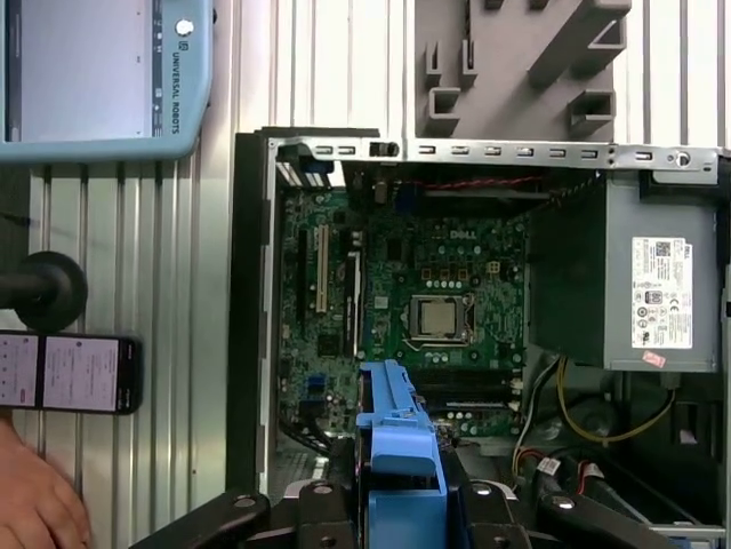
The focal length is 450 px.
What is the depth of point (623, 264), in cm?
31.4
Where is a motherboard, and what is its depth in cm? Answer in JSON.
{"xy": [425, 292], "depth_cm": 45.2}
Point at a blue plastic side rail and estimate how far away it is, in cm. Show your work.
Pixel: (407, 519)
Edges: (370, 459), (437, 452)
Size in pixels = sqrt((437 - 370)^2 + (459 - 452)^2) = 67 px
True size ≈ 1.9 cm
Distance from the camera = focal length * true size / size in pixels = 450 * 1.9 / 67 = 12.8 cm
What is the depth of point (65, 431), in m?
0.469
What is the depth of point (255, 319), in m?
0.299
